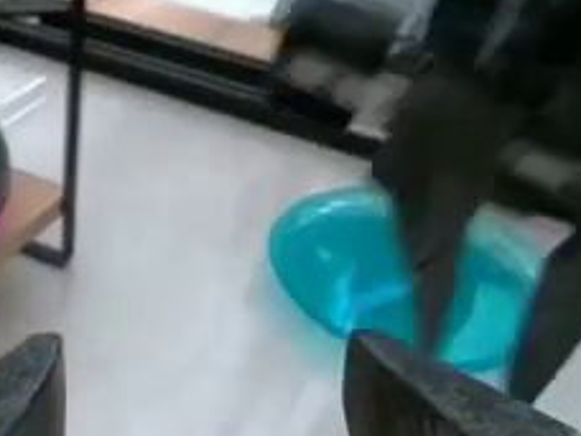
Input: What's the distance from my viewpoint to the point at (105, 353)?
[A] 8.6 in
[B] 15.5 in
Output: B
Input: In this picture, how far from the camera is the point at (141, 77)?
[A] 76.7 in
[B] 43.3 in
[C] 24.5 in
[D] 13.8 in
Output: C
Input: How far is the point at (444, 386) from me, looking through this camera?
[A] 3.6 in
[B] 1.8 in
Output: A
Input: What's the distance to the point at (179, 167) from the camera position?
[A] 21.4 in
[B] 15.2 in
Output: A
